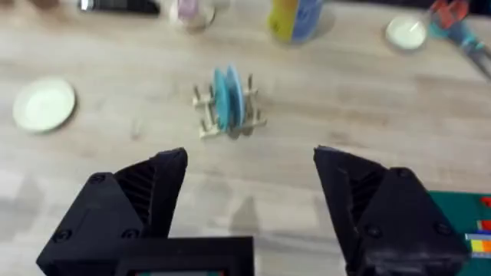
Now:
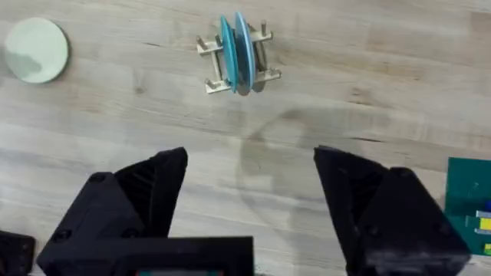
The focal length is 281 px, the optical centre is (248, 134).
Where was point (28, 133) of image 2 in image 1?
[15, 180]
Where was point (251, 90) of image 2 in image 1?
[240, 134]
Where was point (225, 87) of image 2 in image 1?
[217, 130]
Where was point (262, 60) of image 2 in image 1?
[250, 110]
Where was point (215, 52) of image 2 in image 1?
[209, 103]
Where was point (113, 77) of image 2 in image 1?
[112, 126]
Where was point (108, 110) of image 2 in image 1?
[103, 156]
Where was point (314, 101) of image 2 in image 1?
[297, 144]
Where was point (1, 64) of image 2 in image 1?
[7, 116]
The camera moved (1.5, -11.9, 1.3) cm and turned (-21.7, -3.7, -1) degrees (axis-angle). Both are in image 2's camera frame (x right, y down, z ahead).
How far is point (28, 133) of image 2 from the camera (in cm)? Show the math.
In image 1: (15, 180)
Lens distortion: small
Without the rotation = (15, 180) rotated by (21.7, 3.7, 1) degrees = (42, 69)
Disparity in y = 69 - 133 = -64 px
Pixels from centre = 69 - 134 = -65 px
Depth = (focal length × move down - pixels from centre × move ahead) / disparity = (281 × (-11.9) - (-65) × 1.3) / (-64) = (-3343.9 - (-84.5)) / (-64) = -3259.4 / (-64) = 50.9 cm
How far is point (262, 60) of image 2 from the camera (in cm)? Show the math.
In image 1: (250, 110)
Lens distortion: small
Without the rotation = (250, 110) rotated by (21.7, 3.7, 1) degrees = (271, -7)
Disparity in y = -7 - 60 = -67 px
Pixels from centre = -7 - 134 = -141 px
Depth = (focal length × move down - pixels from centre × move ahead) / disparity = (281 × (-11.9) - (-141) × 1.3) / (-67) = (-3343.9 - (-183.3)) / (-67) = -3160.6 / (-67) = 47.2 cm
